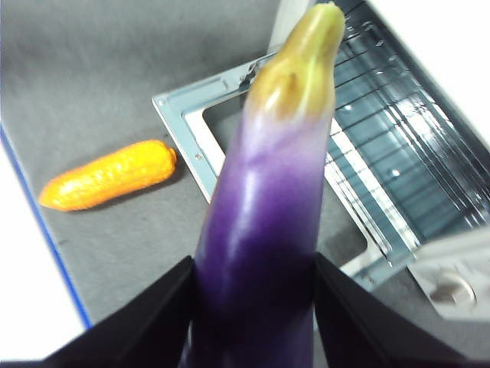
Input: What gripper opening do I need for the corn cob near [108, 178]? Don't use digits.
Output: Four centimetres.
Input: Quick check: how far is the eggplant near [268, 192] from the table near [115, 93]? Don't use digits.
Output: Thirty-eight centimetres.
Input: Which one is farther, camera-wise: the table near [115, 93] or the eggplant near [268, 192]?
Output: The table.
